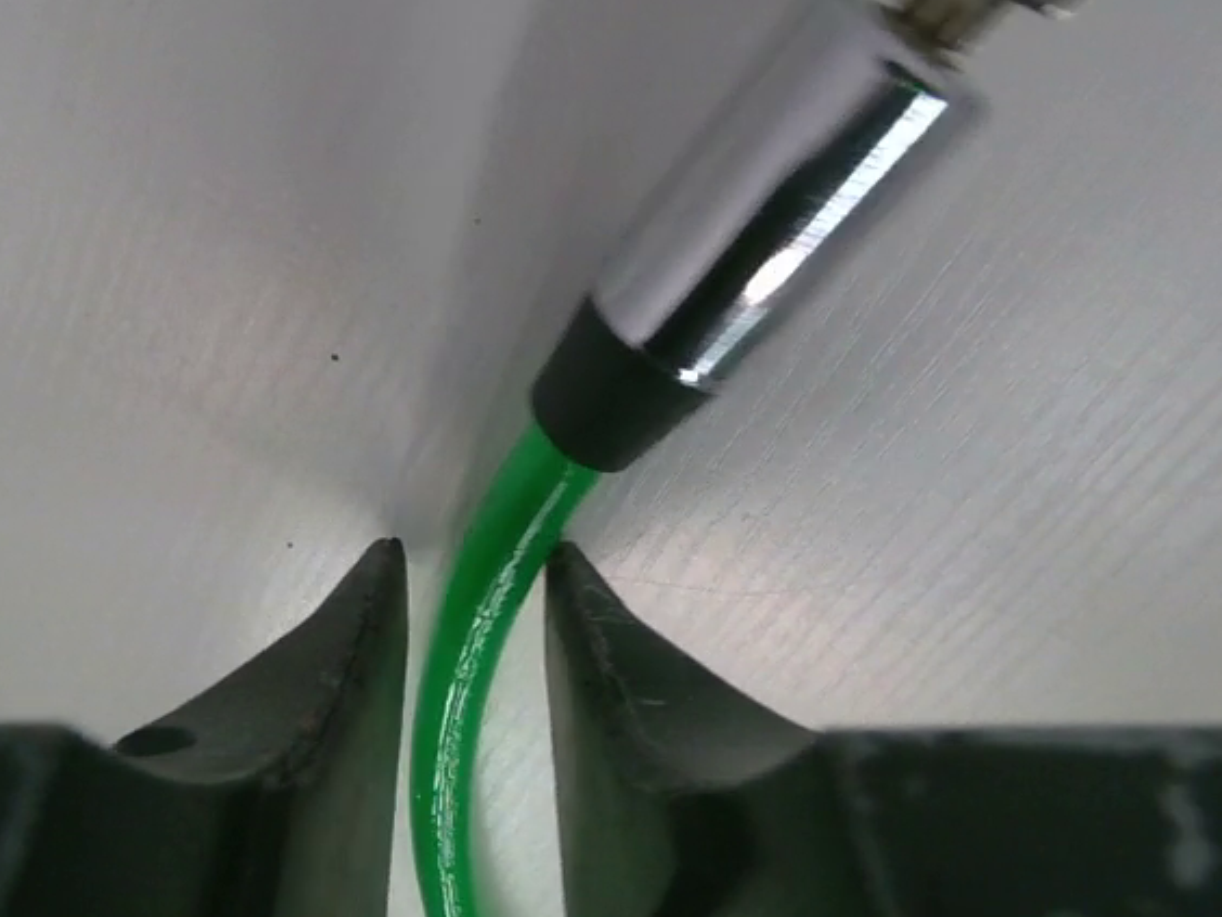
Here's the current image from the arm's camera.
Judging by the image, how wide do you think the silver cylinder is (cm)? 2.0 cm.
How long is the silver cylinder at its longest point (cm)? 4.2 cm.
